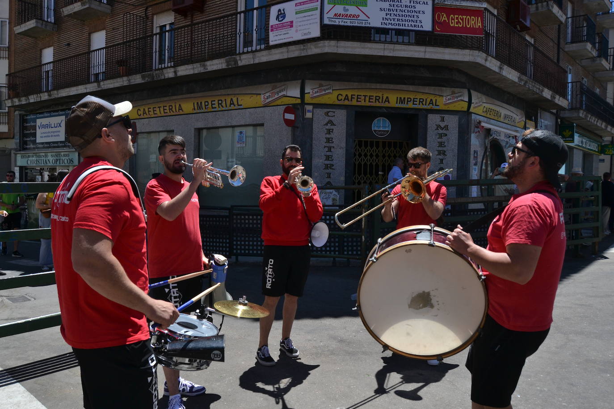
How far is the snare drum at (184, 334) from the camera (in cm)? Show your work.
Endpoints: (150, 331), (218, 331)
True size ~ 34.2 cm
Size in pixels = 218 - 150 = 68 px
Focal length ~ 500 px
Depth = focal length * true size / size in pixels = 500 * 34.2 / 68 = 251.5 cm
